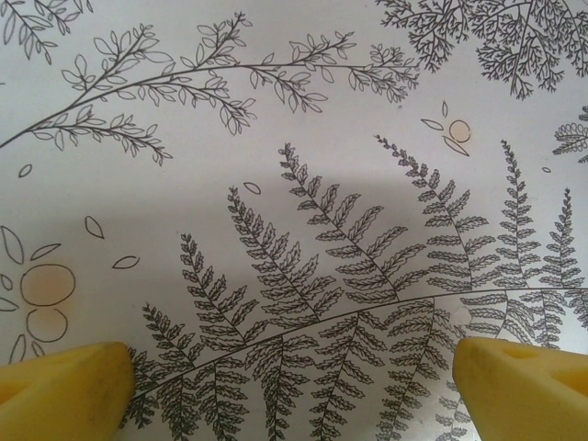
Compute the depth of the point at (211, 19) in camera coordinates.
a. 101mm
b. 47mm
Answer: a. 101mm
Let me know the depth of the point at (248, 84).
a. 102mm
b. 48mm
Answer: a. 102mm
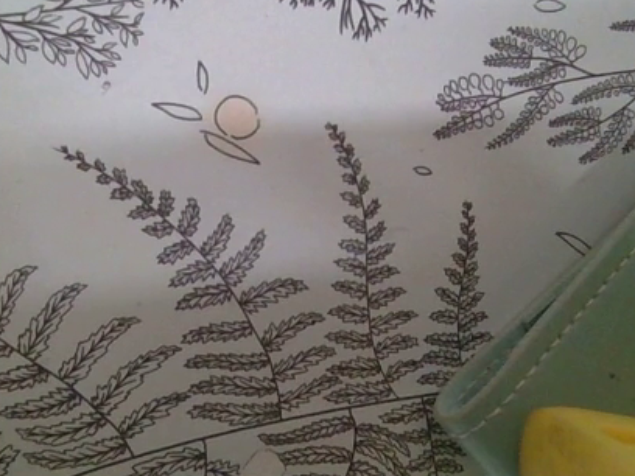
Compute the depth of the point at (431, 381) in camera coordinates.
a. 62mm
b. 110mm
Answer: b. 110mm
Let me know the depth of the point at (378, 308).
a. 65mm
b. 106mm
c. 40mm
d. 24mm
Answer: b. 106mm
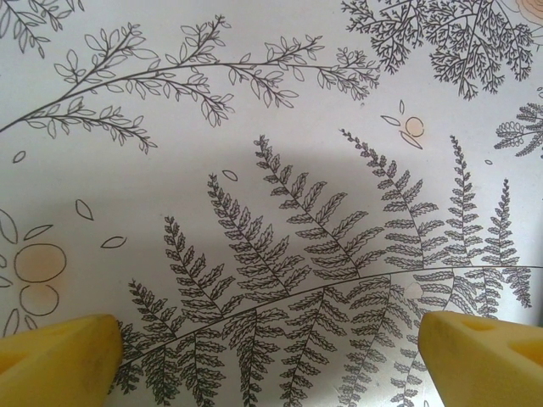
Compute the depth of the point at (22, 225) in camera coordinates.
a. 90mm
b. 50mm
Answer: a. 90mm
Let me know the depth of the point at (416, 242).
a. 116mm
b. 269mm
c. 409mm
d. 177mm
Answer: a. 116mm
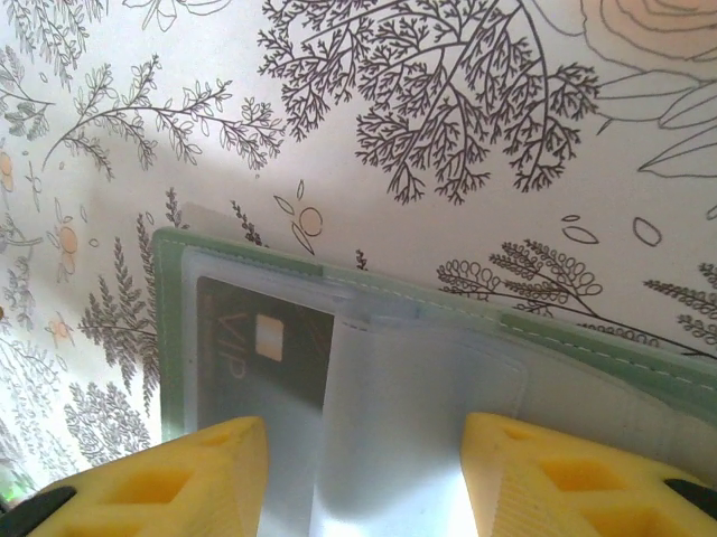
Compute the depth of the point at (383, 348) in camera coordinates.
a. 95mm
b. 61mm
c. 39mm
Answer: a. 95mm
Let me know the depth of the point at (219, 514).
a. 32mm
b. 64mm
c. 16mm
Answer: b. 64mm
